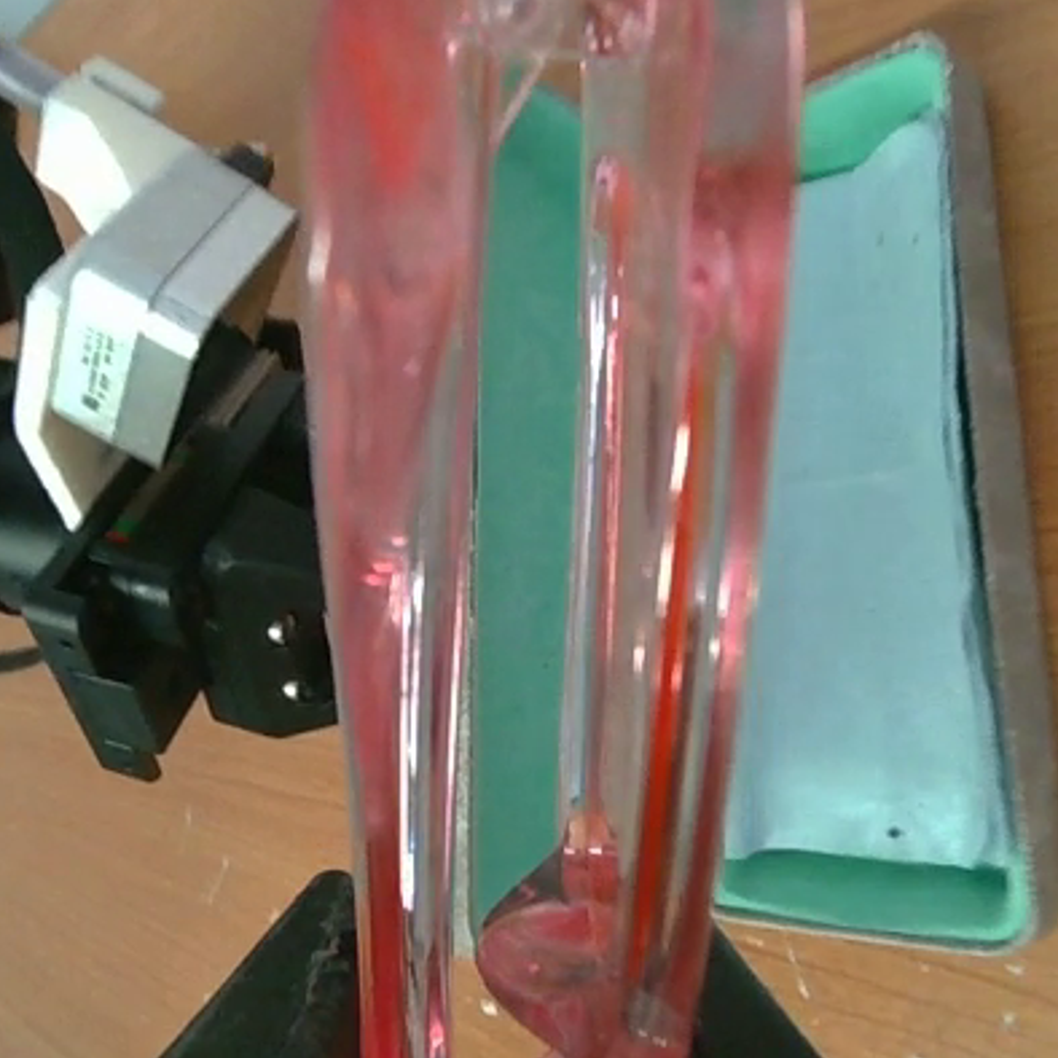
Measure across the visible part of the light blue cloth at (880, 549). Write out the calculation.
Actual span ≈ 14.0 cm
Opposite edges: (866, 859), (900, 129)
Span in pixels = √((900 − 866)² + (859 − 129)²) = 731 px
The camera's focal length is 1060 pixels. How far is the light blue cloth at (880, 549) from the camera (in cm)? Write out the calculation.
Depth = focal length × actual span ÷ span in pixels = 1060 × 14.0 ÷ 731 = 20.3 cm
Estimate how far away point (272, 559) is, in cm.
21.0
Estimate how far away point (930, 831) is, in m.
0.186
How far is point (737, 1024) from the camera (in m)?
0.064
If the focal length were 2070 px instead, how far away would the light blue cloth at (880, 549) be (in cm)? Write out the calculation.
Depth = focal length × actual span ÷ span in pixels = 2070 × 14.0 ÷ 731 = 39.6 cm
